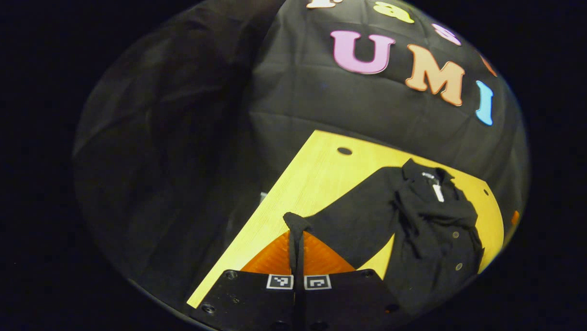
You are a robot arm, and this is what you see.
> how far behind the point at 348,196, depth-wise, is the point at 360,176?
~6.3 centimeters
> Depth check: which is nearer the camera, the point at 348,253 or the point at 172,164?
the point at 348,253
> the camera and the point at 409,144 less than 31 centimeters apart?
no
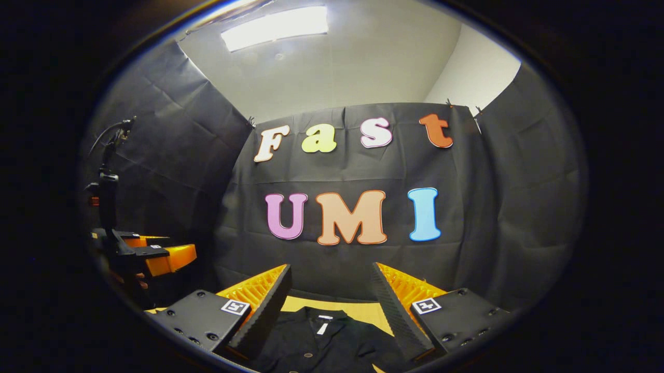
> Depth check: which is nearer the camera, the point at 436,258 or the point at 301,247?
the point at 436,258
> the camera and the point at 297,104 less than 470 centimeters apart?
yes
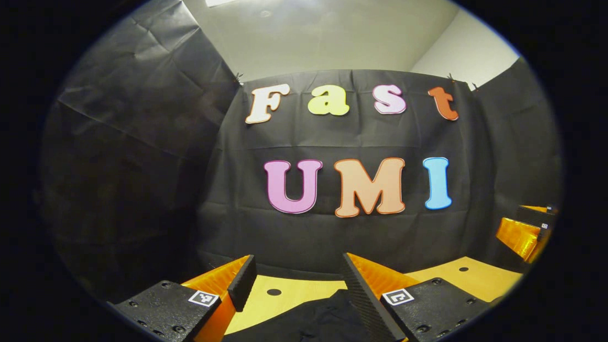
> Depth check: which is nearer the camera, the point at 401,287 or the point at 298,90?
the point at 401,287
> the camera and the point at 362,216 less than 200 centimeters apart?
yes
